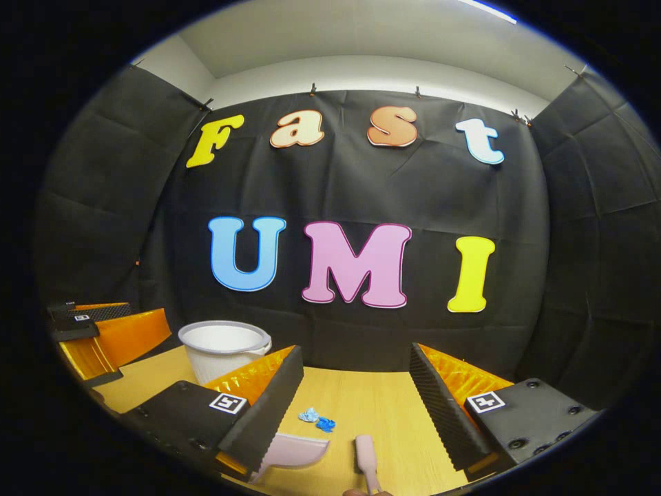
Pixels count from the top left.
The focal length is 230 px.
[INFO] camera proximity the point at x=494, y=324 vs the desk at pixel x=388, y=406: the desk at pixel x=388, y=406
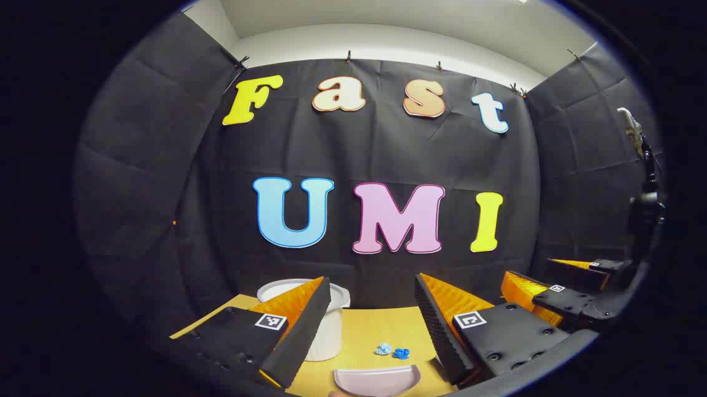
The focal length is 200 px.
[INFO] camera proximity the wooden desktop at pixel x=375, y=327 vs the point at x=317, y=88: the wooden desktop at pixel x=375, y=327
